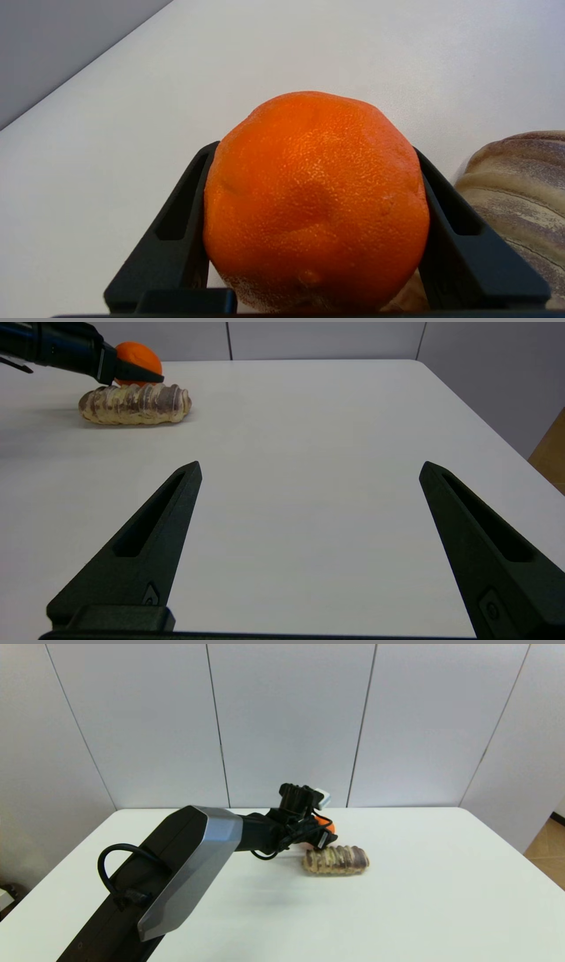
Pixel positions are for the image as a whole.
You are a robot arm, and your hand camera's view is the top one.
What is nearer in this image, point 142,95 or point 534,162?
point 534,162

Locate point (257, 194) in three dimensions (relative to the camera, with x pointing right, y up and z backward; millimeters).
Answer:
(-7, -8, -68)

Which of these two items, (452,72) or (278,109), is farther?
(452,72)

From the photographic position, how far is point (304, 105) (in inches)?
3.05

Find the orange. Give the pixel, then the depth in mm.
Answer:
[315, 199], 66 mm

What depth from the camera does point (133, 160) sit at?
0.159 m

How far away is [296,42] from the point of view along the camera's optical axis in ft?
0.597

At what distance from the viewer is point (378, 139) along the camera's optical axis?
0.243ft

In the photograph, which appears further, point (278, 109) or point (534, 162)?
point (534, 162)

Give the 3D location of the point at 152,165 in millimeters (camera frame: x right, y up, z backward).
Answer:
(-75, -1, -158)

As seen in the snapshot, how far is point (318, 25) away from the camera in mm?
186

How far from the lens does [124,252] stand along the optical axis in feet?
0.468

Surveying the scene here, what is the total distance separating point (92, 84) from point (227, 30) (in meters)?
0.091

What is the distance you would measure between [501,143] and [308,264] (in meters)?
0.110

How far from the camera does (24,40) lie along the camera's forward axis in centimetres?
15.3

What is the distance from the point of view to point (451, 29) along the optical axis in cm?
18.0

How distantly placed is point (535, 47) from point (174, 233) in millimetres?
225
